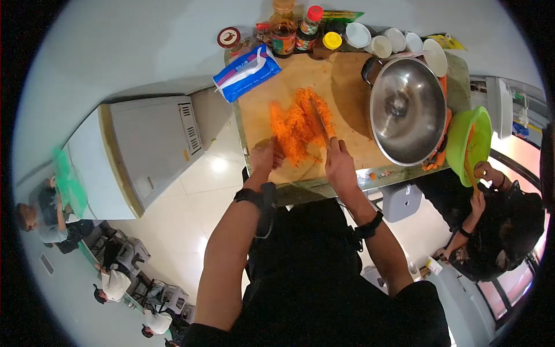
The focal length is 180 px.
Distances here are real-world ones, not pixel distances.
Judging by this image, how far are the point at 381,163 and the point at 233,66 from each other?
24.18 inches

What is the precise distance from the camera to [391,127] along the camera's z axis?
0.555 m

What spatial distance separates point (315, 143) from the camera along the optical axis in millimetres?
561

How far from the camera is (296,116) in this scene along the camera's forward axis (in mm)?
506

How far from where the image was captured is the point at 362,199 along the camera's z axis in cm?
41.1

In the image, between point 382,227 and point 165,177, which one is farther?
point 165,177

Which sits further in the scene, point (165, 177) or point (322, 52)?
point (165, 177)

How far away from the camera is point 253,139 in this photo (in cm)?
55.1

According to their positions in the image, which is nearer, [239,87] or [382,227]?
[382,227]

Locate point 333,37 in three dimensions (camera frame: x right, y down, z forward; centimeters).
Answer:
(11.0, -28.8, 30.0)

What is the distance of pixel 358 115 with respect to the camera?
0.542 m

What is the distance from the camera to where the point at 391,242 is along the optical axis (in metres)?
0.352

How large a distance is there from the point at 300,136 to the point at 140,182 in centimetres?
78.4

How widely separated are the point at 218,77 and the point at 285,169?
15.11 inches

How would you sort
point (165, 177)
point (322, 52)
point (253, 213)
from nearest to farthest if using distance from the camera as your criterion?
point (253, 213)
point (322, 52)
point (165, 177)

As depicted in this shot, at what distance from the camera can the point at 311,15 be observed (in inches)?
10.48

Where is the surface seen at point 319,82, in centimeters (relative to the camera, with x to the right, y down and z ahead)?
(11.2, -26.8, 49.4)

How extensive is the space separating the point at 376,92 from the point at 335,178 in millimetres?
335

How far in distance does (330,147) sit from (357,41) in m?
0.331

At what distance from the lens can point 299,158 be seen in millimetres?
606

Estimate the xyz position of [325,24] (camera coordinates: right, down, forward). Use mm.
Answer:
(114, -391, 350)

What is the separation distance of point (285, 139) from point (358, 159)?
276 mm

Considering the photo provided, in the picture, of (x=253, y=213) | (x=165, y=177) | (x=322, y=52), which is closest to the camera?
(x=253, y=213)
